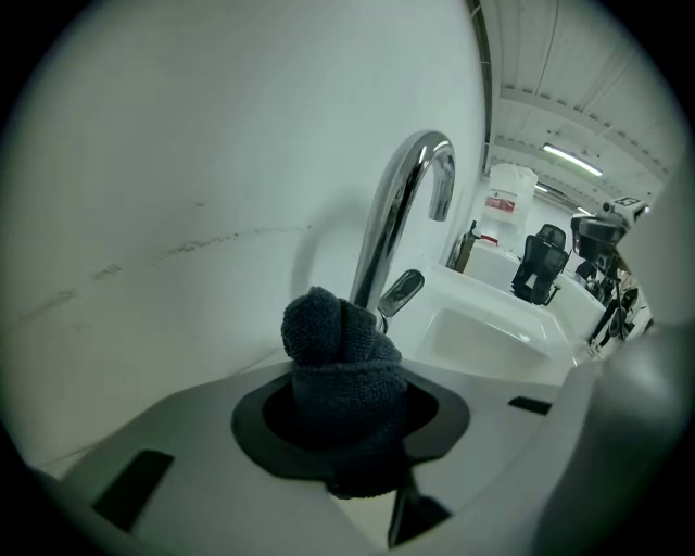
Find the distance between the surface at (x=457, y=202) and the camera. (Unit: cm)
86.0 cm.
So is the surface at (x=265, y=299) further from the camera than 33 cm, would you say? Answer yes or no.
No
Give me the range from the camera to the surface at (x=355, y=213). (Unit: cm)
About 18.6 cm from the camera.
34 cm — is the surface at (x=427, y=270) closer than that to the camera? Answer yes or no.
No
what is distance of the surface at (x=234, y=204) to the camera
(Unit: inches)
That's 3.7 in.
